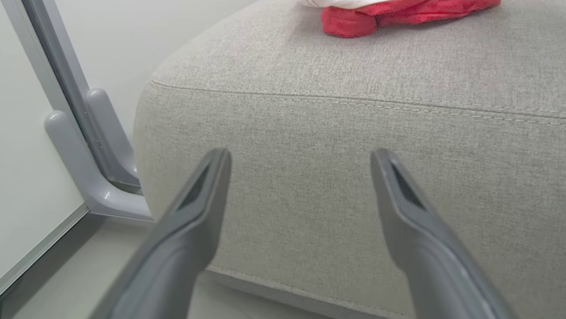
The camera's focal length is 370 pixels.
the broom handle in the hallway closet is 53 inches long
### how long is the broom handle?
53 inches

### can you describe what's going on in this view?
a gripper with two grey fingers is pointed at a large padded piece of furniture with rounded edges and visible stitching. something red and white is resting on top of it, partly cut off by the top of the photo. there's a pale wall or panel with grey fittings off to the left.

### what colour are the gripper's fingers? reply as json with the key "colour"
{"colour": "grey"}

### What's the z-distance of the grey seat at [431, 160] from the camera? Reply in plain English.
Around 257mm.

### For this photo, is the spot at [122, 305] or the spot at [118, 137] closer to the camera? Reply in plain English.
The spot at [122, 305] is the nearer one.

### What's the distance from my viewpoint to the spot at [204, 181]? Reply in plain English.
Its depth is about 94mm.

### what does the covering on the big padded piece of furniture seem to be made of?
woven fabric

